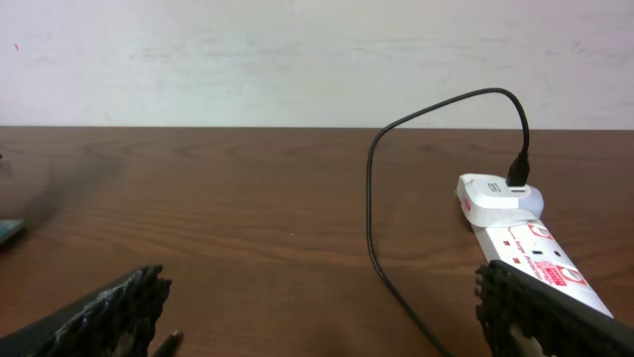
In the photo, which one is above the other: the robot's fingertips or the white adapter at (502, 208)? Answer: the white adapter at (502, 208)
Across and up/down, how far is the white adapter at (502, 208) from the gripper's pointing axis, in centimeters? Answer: right 18.1, down 8.5
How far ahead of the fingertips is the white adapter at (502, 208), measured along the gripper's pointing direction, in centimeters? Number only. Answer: 19.7
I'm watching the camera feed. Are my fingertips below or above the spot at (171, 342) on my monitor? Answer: above
